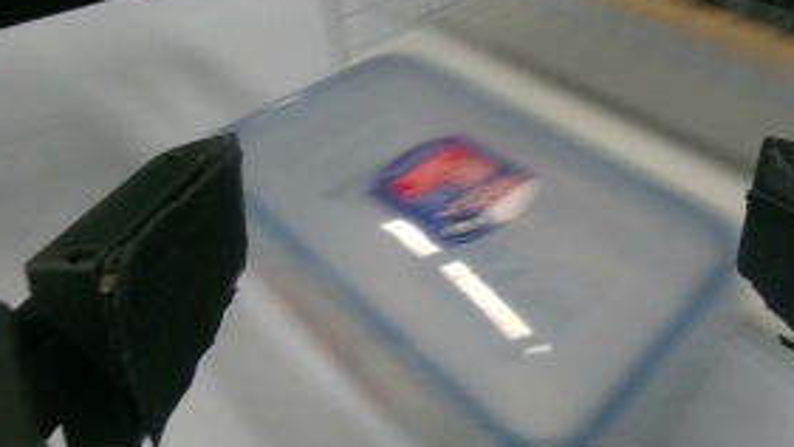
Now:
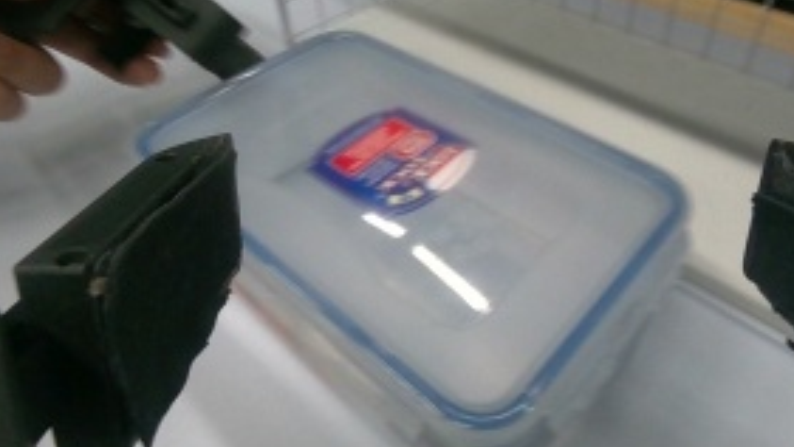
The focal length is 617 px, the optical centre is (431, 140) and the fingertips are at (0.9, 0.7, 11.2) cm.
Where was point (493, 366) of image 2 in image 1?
[553, 403]
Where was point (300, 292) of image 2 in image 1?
[361, 318]
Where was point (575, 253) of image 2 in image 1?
[632, 295]
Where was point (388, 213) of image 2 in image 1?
[449, 241]
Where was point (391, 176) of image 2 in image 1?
[451, 204]
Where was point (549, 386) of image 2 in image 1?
[608, 428]
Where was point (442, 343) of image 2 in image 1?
[502, 378]
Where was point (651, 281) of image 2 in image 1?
[708, 332]
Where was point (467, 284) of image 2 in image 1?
[528, 319]
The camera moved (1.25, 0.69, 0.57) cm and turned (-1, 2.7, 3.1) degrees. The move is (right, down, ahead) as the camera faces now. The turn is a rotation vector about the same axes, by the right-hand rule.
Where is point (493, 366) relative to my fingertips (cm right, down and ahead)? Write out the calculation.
In image 1: (553, 403)
Lens distortion: small
Without the rotation = (553, 403) rotated by (1, -2.7, -3.1) degrees = (536, 382)
Disparity in x = 536 - 493 = 43 px
Pixels from centre = 536 - 431 = 105 px
Depth = (focal length * move right - pixels from centre * move ahead) / disparity = (617 * 1.25 - 105 * 0.57) / 43 = (771.25 - 59.85) / 43 = 711.4 / 43 = 16.5 cm
Right of the camera = (x - centre x) * depth / focal length = (493 - 431) * 16.5 / 617 = 1.7 cm
Down from the camera = (y - centre y) * depth / focal length = (366 - 140) * 16.5 / 617 = 6.0 cm
Offset = (right, down, depth) - fingertips = (1.7, 6.0, 16.5) - (0.9, 0.7, 11.2) = (0.8, 5.3, 5.3) cm
Between the fingers? no
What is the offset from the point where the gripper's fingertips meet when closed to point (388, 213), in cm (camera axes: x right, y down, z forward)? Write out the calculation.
In image 1: (449, 241)
Lens distortion: small
Without the rotation = (449, 241) rotated by (1, -2.7, -3.1) degrees = (425, 230)
Disparity in x = 425 - 388 = 37 px
Pixels from centre = 425 - 431 = -6 px
Depth = (focal length * move right - pixels from centre * move ahead) / disparity = (617 * 1.25 - (-6) * 0.57) / 37 = (771.25 - (-3.42)) / 37 = 774.67 / 37 = 20.9 cm
Right of the camera = (x - centre x) * depth / focal length = (388 - 431) * 20.9 / 617 = -1.5 cm
Down from the camera = (y - centre y) * depth / focal length = (213 - 140) * 20.9 / 617 = 2.5 cm
Offset = (right, down, depth) - fingertips = (-1.5, 2.5, 20.9) - (0.9, 0.7, 11.2) = (-2.4, 1.8, 9.7) cm
Between the fingers? no
